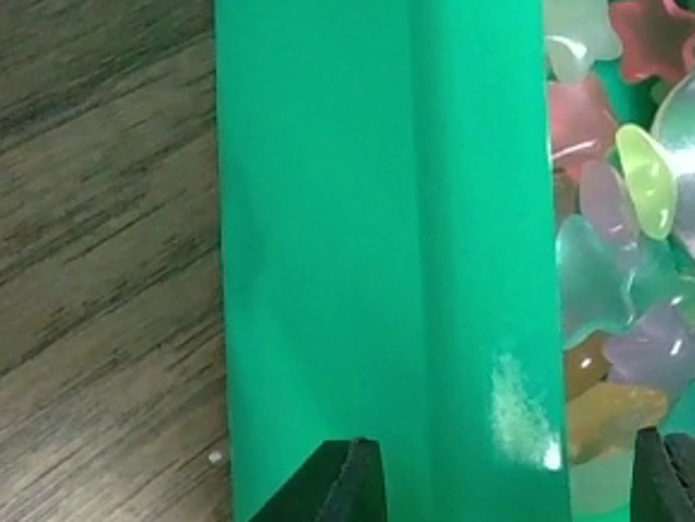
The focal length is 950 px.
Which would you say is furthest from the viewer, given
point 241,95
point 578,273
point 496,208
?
point 578,273

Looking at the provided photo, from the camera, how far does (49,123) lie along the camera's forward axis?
0.13m

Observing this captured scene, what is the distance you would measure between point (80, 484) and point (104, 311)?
0.02m

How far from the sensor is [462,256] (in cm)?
7.7

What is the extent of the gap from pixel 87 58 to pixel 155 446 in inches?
2.17

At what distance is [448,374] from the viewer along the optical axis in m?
0.08

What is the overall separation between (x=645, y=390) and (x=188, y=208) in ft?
0.27

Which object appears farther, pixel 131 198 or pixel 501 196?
pixel 131 198

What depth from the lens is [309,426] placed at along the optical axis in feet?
0.38

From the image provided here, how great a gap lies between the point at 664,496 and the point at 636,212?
0.09 metres

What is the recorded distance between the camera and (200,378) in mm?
145

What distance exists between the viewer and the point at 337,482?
3.34 inches

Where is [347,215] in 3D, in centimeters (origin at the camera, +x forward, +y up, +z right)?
(10.3, 0.5, 0.0)

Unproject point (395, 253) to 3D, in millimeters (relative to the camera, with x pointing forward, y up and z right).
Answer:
(93, 1, 5)

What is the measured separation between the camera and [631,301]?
0.16 metres

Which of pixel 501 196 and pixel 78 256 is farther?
pixel 78 256

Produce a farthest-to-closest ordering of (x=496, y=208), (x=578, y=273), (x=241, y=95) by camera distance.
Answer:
(x=578, y=273) > (x=241, y=95) > (x=496, y=208)

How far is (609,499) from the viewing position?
0.514 ft

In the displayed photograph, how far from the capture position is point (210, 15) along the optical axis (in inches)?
5.59

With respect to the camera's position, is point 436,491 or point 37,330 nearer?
point 436,491

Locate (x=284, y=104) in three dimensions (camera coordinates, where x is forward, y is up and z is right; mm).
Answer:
(117, 19, -7)

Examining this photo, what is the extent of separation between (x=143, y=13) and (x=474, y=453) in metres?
0.09

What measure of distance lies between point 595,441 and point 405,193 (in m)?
0.08
